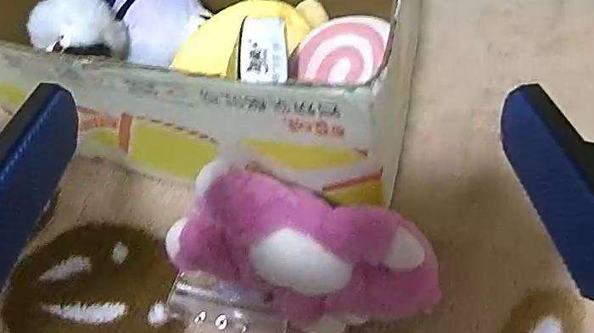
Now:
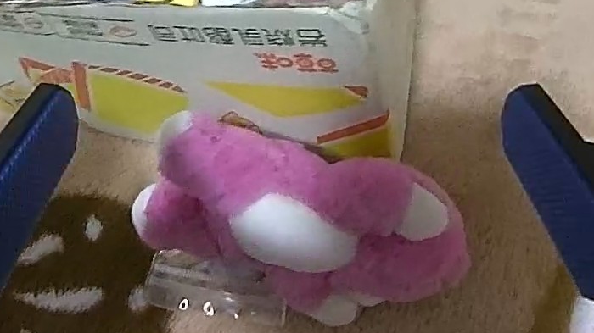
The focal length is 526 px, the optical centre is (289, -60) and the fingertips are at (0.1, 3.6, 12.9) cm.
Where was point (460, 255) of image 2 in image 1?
[433, 288]
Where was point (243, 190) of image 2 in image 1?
[261, 225]
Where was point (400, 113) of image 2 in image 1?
[391, 170]
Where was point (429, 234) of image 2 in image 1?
[409, 266]
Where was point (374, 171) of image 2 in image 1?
[367, 214]
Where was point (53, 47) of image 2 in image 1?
[108, 99]
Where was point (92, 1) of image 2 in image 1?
[147, 65]
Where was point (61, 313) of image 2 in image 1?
[85, 323]
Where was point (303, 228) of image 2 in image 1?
[308, 257]
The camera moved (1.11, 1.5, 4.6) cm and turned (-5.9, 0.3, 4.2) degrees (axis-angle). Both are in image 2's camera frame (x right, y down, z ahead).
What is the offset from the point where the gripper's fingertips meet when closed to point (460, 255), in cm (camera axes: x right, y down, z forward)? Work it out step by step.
Match in image 1: (433, 288)
Lens distortion: too large to triangulate
Depth ~ 15.3 cm
Right of the camera ~ 6.0 cm
Down from the camera ~ 11.1 cm
Offset = (right, down, depth) - fingertips = (6.0, 11.1, 15.3) - (0.1, 3.6, 12.9) = (5.9, 7.5, 2.4) cm
Between the fingers? no
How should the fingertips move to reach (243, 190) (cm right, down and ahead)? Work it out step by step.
Match in image 1: (261, 225)
Lens distortion: too large to triangulate
Depth ~ 15.5 cm
Right of the camera ~ -1.5 cm
Down from the camera ~ 8.0 cm
Offset = (right, down, depth) - fingertips = (-1.5, 8.0, 15.5) - (0.1, 3.6, 12.9) = (-1.6, 4.4, 2.6) cm
Between the fingers? no
